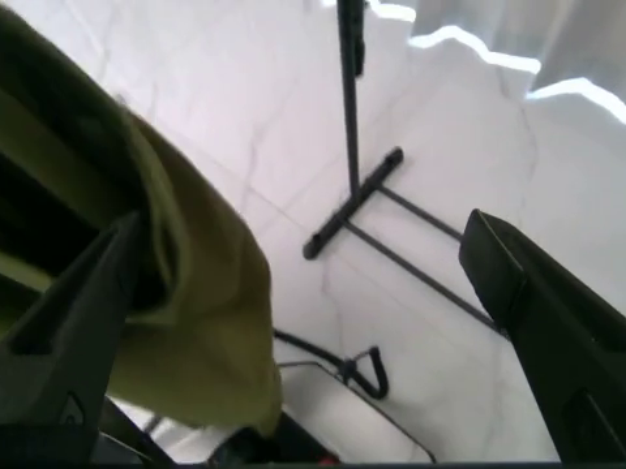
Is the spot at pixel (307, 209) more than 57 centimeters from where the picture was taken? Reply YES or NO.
YES
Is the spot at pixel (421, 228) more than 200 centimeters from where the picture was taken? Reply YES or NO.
NO
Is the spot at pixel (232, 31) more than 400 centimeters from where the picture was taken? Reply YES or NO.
NO
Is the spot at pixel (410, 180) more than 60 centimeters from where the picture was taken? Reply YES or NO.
YES
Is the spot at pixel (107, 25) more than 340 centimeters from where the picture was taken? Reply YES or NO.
NO
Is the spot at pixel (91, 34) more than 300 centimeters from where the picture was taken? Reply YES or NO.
NO
